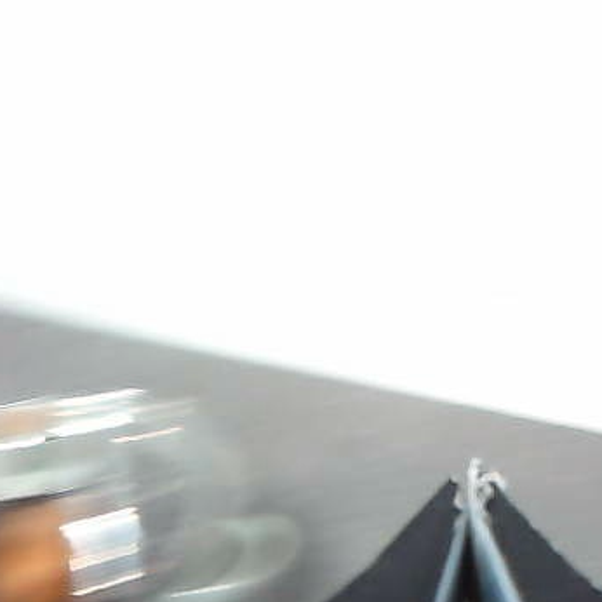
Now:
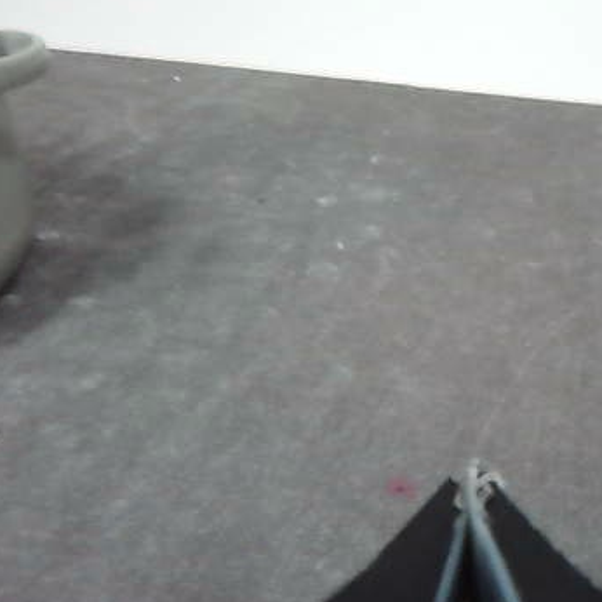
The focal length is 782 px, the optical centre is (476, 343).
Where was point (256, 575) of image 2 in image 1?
out of view
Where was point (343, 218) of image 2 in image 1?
hidden
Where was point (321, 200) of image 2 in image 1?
hidden
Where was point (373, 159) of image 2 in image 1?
hidden
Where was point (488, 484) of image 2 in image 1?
on the gripper
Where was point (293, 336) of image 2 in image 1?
out of view
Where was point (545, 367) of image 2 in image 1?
out of view
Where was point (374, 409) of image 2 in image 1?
out of view
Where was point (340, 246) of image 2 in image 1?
out of view
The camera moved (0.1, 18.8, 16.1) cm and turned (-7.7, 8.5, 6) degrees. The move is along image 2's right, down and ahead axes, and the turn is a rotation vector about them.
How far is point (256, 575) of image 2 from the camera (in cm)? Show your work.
Same point in image 1: out of view, so can't triangulate
Depth ≈ 25.6 cm
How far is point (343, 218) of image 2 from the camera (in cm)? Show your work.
Same point in image 1: hidden, so can't triangulate
Depth ≈ 48.1 cm
